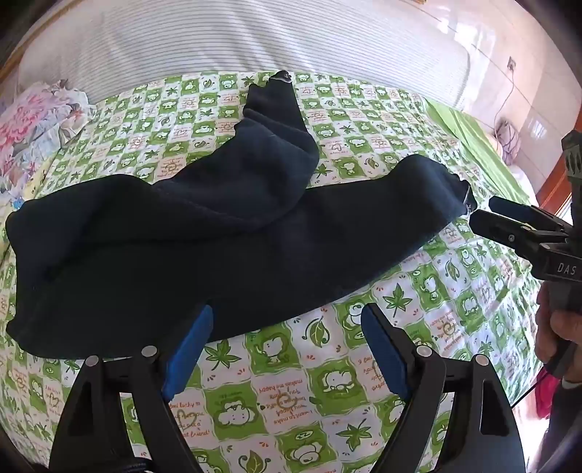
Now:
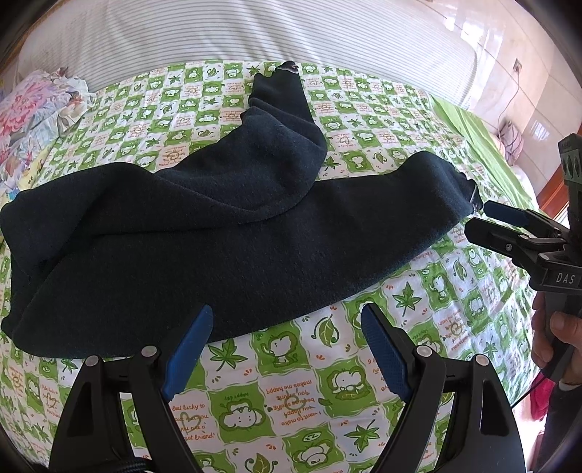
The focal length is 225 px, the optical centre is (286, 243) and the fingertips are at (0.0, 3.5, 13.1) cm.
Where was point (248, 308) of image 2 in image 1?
[242, 311]
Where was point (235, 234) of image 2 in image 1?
[229, 243]
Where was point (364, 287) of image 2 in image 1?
[354, 289]
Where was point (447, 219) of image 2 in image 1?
[437, 221]
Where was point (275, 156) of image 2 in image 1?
[266, 167]
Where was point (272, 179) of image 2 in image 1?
[264, 189]
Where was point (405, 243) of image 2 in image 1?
[395, 246]
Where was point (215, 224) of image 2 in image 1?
[210, 234]
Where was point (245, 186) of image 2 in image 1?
[238, 196]
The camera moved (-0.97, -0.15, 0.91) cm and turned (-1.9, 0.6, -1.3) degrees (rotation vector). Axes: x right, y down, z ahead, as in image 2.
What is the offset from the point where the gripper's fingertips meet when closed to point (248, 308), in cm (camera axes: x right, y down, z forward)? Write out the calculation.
Match in image 1: (242, 311)
Lens distortion: small
Without the rotation = (242, 311) rotated by (1.9, -0.6, 1.3) degrees = (239, 302)
Shift in x = 239 − 248 = -9 px, too small to triangulate
Depth ≈ 16.2 cm
Right of the camera ≈ -2.8 cm
Down from the camera ≈ 4.9 cm
From the fingertips = (right, down, depth) − fingertips = (-2.8, 4.9, 16.2) − (0.0, 3.5, 13.1) = (-2.8, 1.4, 3.1) cm
If I closed now, would that point be between the fingertips? no
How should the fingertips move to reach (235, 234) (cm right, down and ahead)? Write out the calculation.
Match in image 1: (229, 243)
Lens distortion: small
Without the rotation = (229, 243) rotated by (1.9, -0.6, 1.3) degrees = (227, 234)
Shift in x = 227 − 235 = -8 px, too small to triangulate
Depth ≈ 19.1 cm
Right of the camera = (x − centre x) × depth / focal length = (235 − 286) × 19.1 / 225 = -4.3 cm
Down from the camera = (y − centre y) × depth / focal length = (234 − 243) × 19.1 / 225 = -0.8 cm
From the fingertips = (right, down, depth) − fingertips = (-4.3, -0.8, 19.1) − (0.0, 3.5, 13.1) = (-4.3, -4.3, 6.0) cm
If I closed now, would that point be between the fingertips? no
